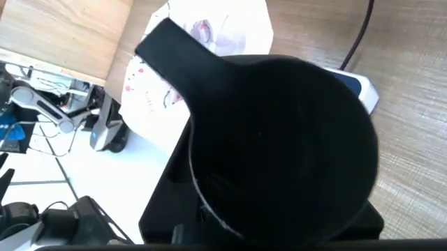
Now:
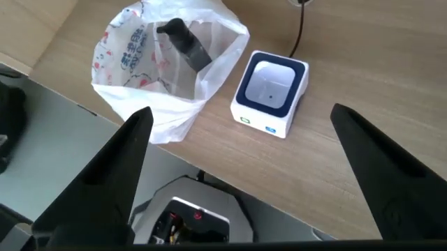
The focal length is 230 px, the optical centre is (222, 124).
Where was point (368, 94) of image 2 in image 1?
out of view
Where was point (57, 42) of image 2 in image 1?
[118, 53]
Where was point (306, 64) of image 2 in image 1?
[362, 78]
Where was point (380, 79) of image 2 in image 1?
out of view
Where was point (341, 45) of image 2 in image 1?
out of view
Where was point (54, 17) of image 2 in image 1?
[113, 29]
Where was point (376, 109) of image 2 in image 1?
out of view
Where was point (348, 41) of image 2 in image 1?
out of view
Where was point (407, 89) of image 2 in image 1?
out of view
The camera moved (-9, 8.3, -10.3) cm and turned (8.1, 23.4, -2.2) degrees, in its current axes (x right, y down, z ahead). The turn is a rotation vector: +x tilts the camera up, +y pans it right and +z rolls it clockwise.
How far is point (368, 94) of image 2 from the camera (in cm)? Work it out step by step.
Match in image 1: out of view, so can't triangulate
Estimated depth: about 37.3 cm
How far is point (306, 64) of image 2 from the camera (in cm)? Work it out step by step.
Match in image 1: (362, 78)
Lens distortion: small
Without the rotation = (362, 78) rotated by (-8.1, -23.4, 2.2) degrees = (254, 118)
Disparity in y = 118 - 64 = 54 px
Pixels from centre = 118 - 124 = -6 px
Depth = (focal length * move down - pixels from centre * move ahead) / disparity = (230 * 8.3 - (-6) * (-10.3)) / 54 = (1909 - 61.8) / 54 = 1847.2 / 54 = 34.2 cm
